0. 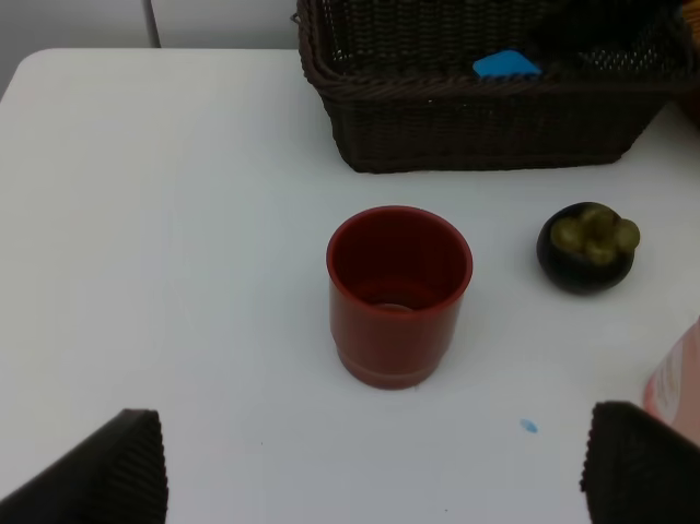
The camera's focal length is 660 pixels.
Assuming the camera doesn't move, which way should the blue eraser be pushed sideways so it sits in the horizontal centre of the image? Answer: Left
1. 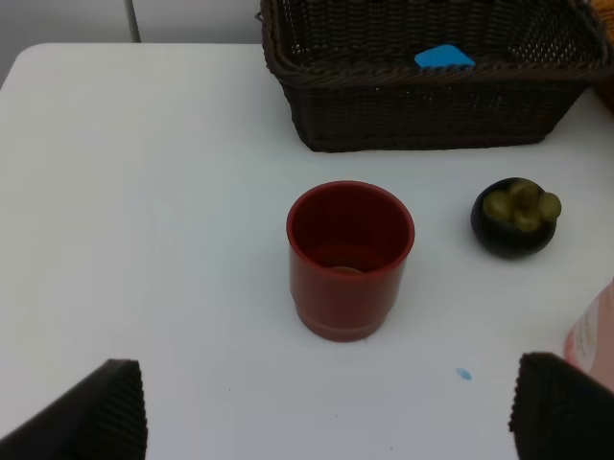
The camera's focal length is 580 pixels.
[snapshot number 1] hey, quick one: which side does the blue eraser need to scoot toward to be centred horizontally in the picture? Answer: Left
